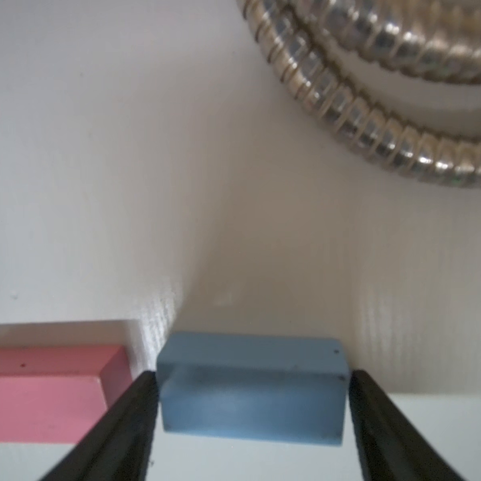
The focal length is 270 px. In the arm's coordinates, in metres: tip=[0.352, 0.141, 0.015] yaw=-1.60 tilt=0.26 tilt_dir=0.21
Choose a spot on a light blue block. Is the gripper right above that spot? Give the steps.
Light blue block: at (253, 400)
Where the gripper would land: (248, 392)
Offset right in the image ~ 0.002 m
Offset up in the image ~ 0.005 m (as if seen from straight overhead; perspective puts the point's pixel below the landing spot)
Image right, in the arm's axes = (cos(yaw), sin(yaw)) = (cos(-1.60), sin(-1.60)) = (-0.029, -1.000)
Image up, in the arm's axes = (-sin(yaw), cos(yaw)) = (1.000, -0.029)
Move = offset right * image right + offset up * image up = 0.002 * (-0.029, -1.000) + 0.005 * (1.000, -0.029) = (0.005, -0.002) m
Target = tip + move = (0.352, 0.141) + (0.005, -0.002) = (0.357, 0.139) m
Distance to move = sqrt(0.005**2 + (-0.002)**2) = 0.005 m
Lined up (within 0.02 m)? 0.005 < 0.02, so yes
